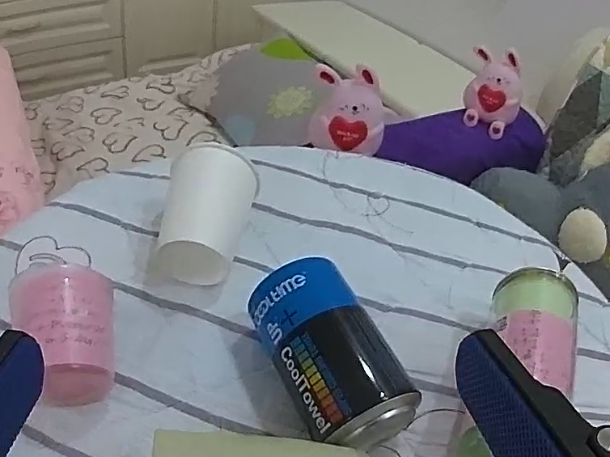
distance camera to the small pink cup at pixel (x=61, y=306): 26 centimetres
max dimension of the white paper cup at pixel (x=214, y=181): 10 centimetres
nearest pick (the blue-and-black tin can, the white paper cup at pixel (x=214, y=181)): the blue-and-black tin can
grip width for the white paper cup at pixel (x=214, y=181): 6 centimetres
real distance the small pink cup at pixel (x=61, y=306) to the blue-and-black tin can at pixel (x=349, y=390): 16 centimetres
